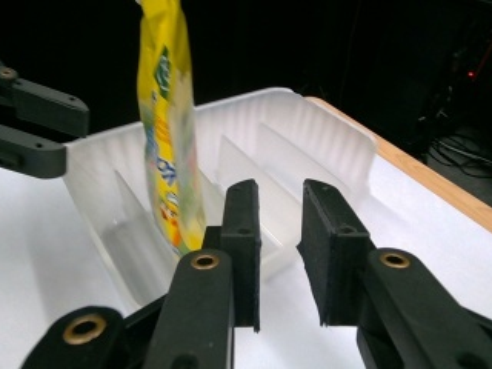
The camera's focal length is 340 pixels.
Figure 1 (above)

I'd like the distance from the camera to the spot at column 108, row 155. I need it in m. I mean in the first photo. 0.278
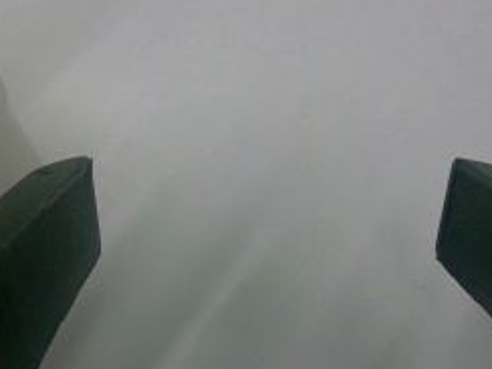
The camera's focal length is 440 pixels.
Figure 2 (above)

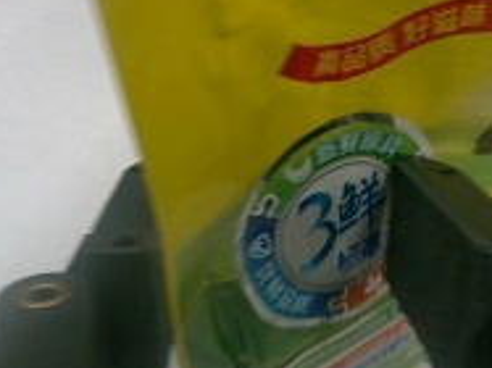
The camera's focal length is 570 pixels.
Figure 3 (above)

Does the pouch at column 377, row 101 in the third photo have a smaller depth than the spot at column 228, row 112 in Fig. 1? Yes.
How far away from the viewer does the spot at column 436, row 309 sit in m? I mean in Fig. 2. 0.120
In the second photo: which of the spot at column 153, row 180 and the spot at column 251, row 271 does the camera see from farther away spot at column 153, row 180
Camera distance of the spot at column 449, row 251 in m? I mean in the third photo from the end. 0.320
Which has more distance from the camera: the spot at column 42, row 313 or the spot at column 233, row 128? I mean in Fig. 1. spot at column 233, row 128
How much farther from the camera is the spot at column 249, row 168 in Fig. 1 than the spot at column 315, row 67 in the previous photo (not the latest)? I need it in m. 0.125
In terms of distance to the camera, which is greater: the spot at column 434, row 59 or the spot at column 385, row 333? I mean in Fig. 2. spot at column 434, row 59
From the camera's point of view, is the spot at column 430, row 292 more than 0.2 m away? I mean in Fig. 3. No.
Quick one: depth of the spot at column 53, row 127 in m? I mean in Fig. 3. 0.234
